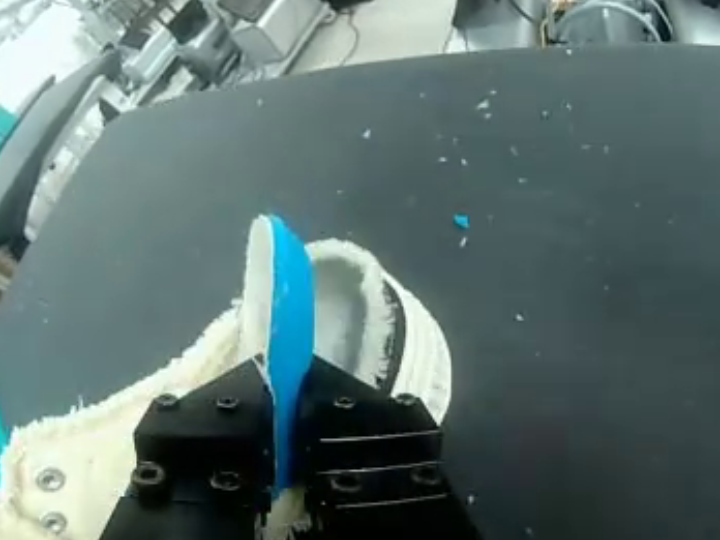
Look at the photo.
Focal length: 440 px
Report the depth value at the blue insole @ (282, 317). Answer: 112 millimeters from the camera.
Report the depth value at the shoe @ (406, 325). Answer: 131 millimeters from the camera.
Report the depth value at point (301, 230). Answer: 227 millimeters from the camera.
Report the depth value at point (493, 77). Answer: 209 millimeters from the camera.
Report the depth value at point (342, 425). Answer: 91 millimeters from the camera.
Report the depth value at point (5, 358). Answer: 354 millimeters from the camera.
